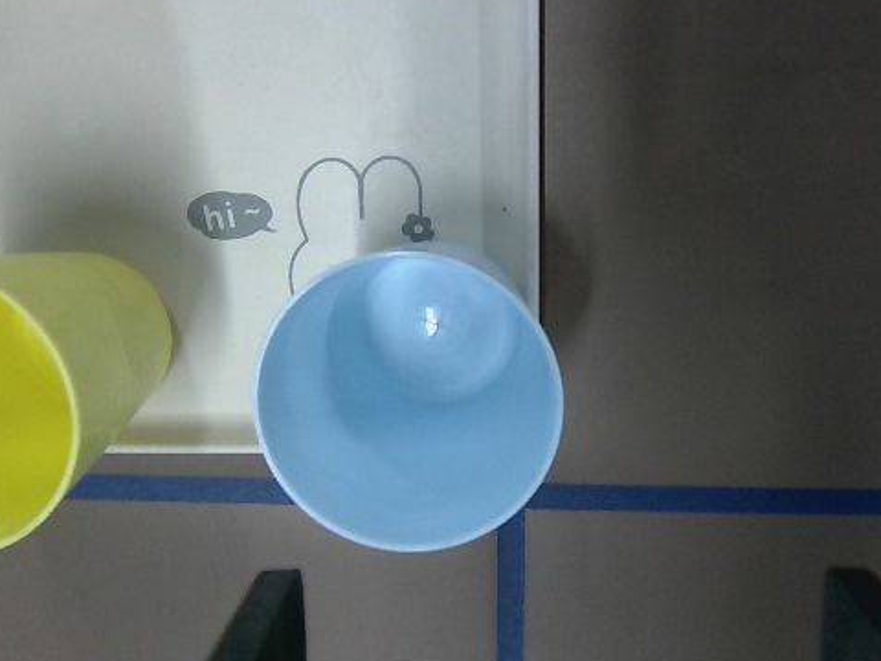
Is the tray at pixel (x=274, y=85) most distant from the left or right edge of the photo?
right
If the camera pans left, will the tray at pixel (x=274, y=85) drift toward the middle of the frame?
yes
